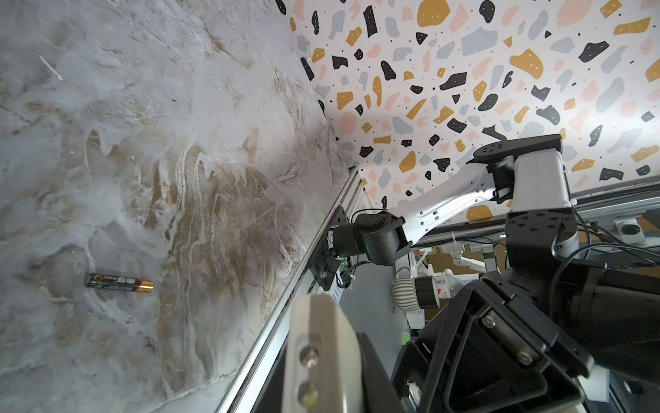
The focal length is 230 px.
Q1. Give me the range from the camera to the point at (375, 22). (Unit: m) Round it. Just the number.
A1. 0.55

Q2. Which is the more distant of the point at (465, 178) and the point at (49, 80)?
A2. point at (465, 178)

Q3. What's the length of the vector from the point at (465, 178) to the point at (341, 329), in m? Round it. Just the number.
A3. 0.43

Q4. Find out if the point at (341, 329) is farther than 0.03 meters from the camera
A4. Yes.

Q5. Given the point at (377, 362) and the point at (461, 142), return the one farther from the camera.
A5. point at (461, 142)

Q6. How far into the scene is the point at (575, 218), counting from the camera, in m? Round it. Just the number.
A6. 0.23

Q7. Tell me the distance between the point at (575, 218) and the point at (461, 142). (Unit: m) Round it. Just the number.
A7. 0.45

